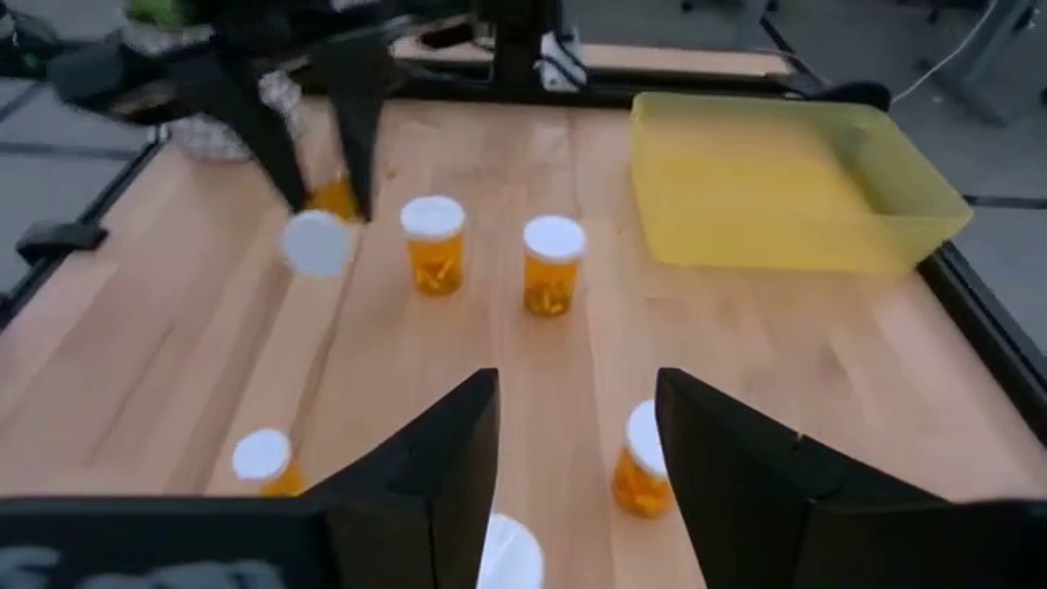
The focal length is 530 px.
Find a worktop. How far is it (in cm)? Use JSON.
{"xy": [489, 354], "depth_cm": 38.2}
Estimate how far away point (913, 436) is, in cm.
35.1
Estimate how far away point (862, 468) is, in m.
0.065
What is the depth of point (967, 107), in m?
2.537
